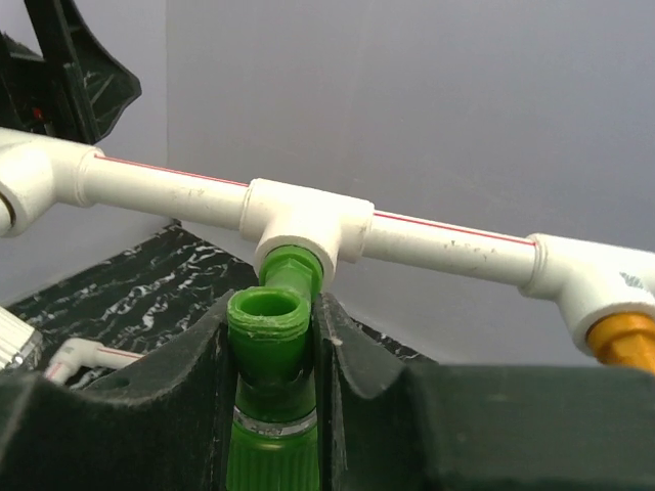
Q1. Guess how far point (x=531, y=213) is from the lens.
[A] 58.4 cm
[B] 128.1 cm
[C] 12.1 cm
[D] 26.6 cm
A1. A

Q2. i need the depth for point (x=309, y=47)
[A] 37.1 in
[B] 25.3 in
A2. B

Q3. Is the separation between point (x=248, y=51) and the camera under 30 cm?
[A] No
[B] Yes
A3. A

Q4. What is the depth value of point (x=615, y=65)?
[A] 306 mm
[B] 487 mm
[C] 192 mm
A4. B

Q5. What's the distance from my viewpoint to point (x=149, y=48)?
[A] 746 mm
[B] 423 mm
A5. A

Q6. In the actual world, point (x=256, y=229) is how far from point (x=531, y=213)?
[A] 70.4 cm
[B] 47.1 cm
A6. B

